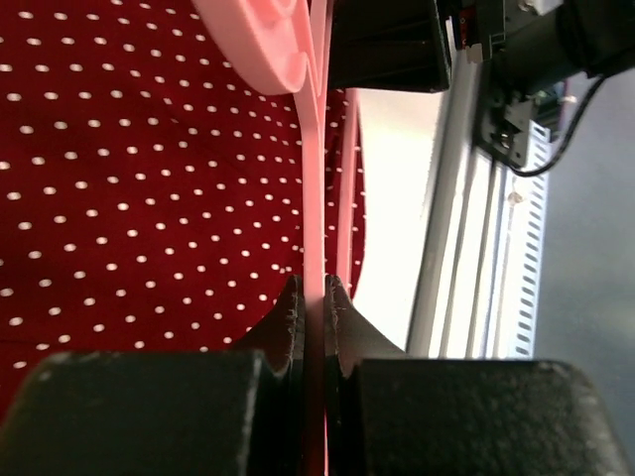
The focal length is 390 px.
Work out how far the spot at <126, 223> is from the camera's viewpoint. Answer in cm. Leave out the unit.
18.3
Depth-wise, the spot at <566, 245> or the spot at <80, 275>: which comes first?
spot at <80, 275>
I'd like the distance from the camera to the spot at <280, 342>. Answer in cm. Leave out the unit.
8.6
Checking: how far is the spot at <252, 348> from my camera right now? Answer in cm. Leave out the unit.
8.1
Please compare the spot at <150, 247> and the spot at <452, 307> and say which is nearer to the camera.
spot at <150, 247>
